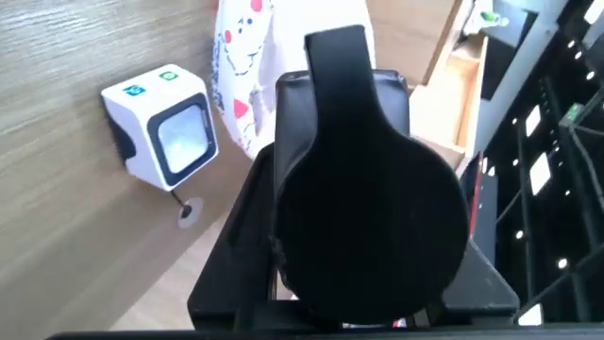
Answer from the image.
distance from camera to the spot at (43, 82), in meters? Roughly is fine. Around 0.26 m
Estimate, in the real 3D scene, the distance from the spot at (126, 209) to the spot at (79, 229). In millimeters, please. Around 60 mm
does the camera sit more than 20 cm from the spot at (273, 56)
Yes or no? Yes
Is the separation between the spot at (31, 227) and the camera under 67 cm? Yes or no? Yes
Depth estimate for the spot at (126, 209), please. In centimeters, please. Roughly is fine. Around 40 cm
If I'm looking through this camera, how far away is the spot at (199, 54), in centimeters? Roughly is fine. Around 40 cm
